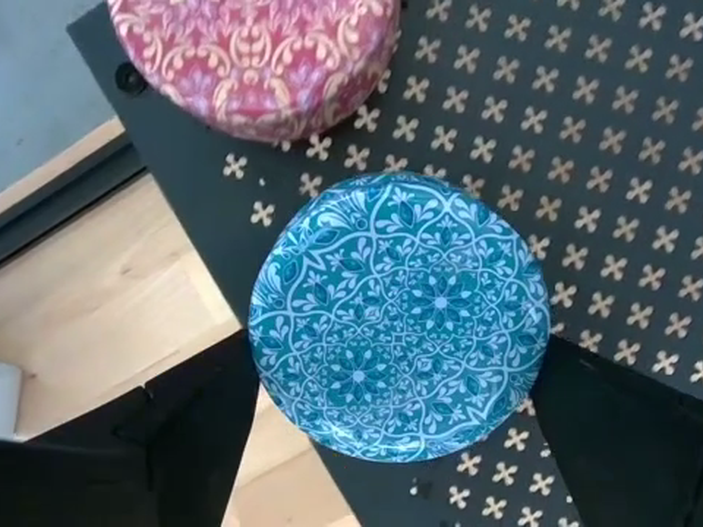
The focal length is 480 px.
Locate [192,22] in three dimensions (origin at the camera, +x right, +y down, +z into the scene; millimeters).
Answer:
(-33, -50, 98)

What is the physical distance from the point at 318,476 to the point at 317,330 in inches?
8.92

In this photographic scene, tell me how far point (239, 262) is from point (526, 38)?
0.104 m

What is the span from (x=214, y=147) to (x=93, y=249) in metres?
0.191

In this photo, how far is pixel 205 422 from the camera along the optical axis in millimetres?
74

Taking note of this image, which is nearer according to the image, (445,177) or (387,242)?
(387,242)

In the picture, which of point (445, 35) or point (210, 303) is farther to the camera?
point (210, 303)

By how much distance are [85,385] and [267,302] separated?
258 millimetres

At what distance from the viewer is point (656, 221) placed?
5.31 inches

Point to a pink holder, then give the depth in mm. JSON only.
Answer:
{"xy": [254, 59], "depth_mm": 98}

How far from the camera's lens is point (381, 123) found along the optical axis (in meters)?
0.137

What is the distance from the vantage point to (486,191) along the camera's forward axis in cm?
13.7

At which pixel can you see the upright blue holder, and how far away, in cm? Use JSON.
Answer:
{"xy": [400, 318], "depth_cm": 9.6}

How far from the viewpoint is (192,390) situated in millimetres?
73

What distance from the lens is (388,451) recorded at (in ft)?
0.338

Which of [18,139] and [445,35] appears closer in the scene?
[445,35]

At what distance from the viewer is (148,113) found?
139mm

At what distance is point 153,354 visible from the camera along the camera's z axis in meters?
0.290

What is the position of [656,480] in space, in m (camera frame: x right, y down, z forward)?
(0.043, 0.031, 0.067)
